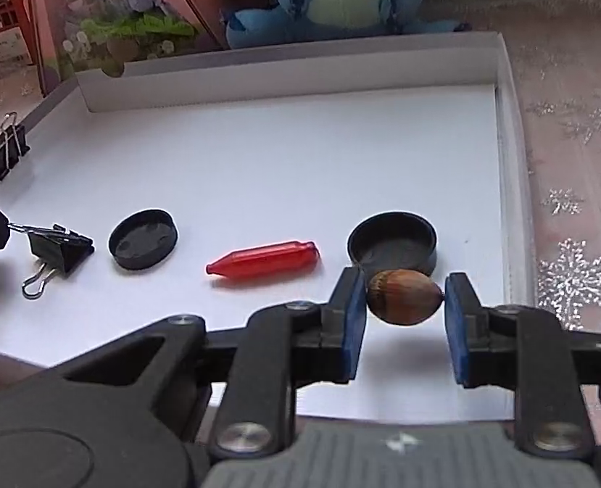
**Question:** Tell me the distance from the viewpoint to the surface at <177, 222>. Use m. Leave out the unit.
**Answer:** 0.259

**Question:** Who's closer to the camera, the loose binder clip @ <56, 253> or the brown acorn @ <404, 296>?
**Answer:** brown acorn

**Question:** Please determine whether the surface at <496, 51> is closer to the camera than the surface at <46, 342>. (yes/no)
**Answer:** No

**Question:** in the picture how much farther away the surface at <561, 127> is than the surface at <536, 360>
Use m. Leave out the unit.
**Answer:** 0.170

**Question:** I want to know how far the surface at <390, 150> is from the camera. Use m. Leave out the unit.
**Answer:** 0.262

